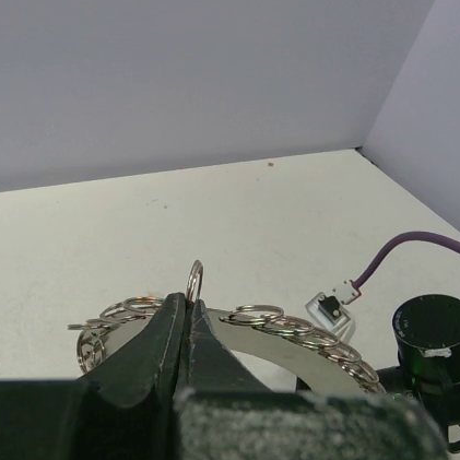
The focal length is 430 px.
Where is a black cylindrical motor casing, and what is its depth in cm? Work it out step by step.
Pixel: (434, 326)
Opposite edges: (428, 295), (446, 385)
Size in pixels = sqrt((446 - 428)^2 + (385 - 295)^2) = 92 px
Actual size: about 7.2 cm
Depth = focal length * actual size / size in pixels = 430 * 7.2 / 92 = 33.7 cm
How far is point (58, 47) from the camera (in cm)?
54.7
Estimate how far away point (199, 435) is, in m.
0.031
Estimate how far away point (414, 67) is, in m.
0.873
